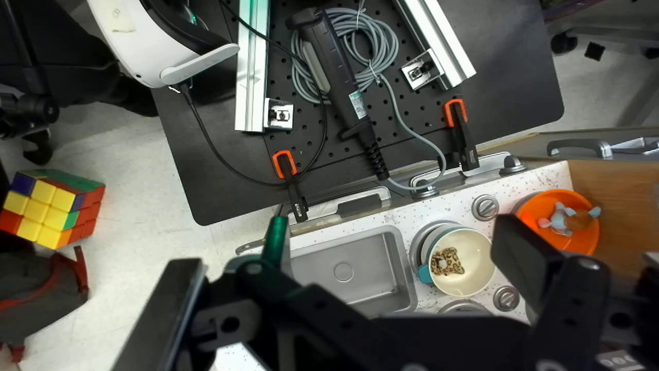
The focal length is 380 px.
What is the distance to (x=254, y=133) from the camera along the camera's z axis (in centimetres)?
60.2

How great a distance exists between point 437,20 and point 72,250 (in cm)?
140.1

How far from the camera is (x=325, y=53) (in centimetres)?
55.4

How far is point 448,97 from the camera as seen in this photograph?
0.61 m

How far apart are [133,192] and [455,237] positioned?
3.671 ft

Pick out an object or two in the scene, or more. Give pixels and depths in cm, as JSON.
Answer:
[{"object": "white bowl", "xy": [476, 269], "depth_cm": 73.7}]

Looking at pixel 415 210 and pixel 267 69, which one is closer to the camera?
pixel 267 69

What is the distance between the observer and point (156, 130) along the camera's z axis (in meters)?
1.32

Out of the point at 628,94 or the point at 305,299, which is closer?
the point at 305,299

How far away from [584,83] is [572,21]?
22.0cm

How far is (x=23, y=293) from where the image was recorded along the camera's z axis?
1.12m

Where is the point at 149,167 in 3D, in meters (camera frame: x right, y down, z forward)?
(-0.633, -0.063, 1.333)

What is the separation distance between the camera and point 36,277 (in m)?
1.16

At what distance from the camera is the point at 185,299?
98mm

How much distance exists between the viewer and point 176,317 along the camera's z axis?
91 millimetres

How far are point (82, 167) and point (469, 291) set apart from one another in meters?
1.31

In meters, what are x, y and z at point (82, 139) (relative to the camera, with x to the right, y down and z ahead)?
(-0.861, -0.161, 1.321)

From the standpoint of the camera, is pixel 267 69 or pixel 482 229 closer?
pixel 267 69
